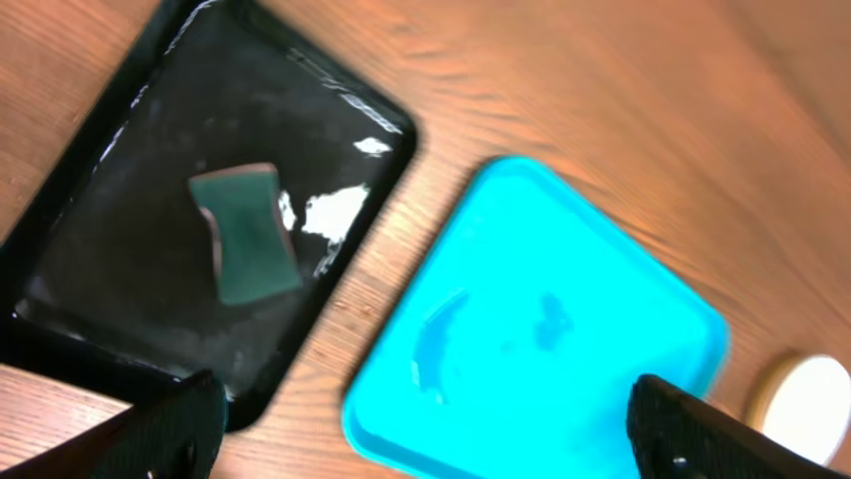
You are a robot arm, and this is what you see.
Q: In the image from the wrist camera, what shift lines the gripper up on the black rectangular tray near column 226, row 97? Use a full sentence.
A: In the plane perpendicular to the gripper's axis, the tool must move to align with the black rectangular tray by 0.145 m left and 0.028 m up.
Q: If you want to line up with the sponge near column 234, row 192, is it a left or a right move? Use a full sentence.
A: To grasp the sponge, the jaws have to slide left.
Q: In gripper-forward terms, how far away is the black rectangular tray from the tips? Use a full sentence.
A: In the pointing direction, the distance still to close between the jaws and the black rectangular tray is 0.255 m.
